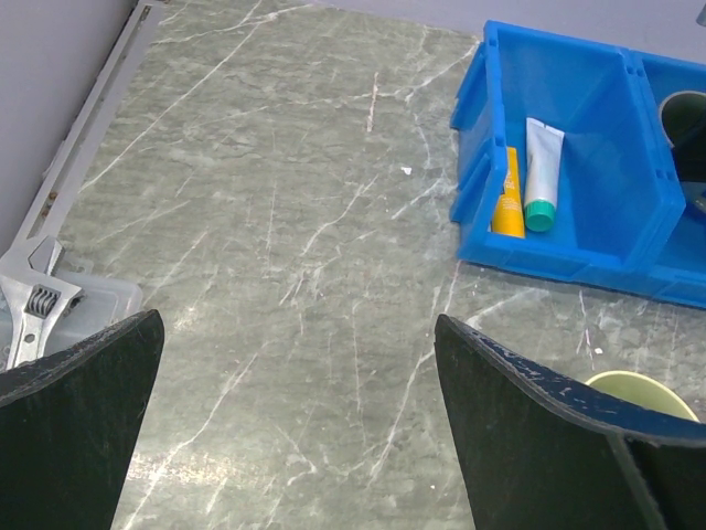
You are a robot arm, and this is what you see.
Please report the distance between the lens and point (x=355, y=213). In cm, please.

48.8 centimeters

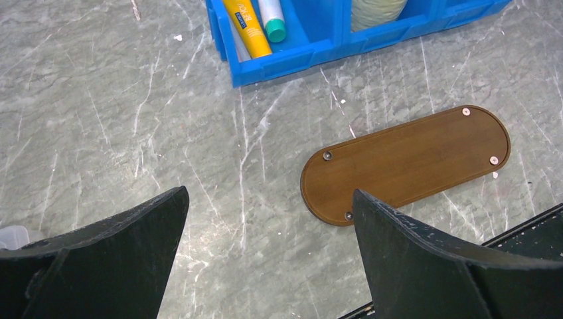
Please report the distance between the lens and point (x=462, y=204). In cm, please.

39.3 centimeters

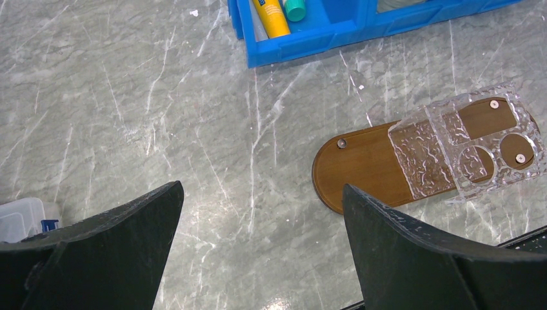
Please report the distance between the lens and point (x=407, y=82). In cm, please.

39.5 centimeters

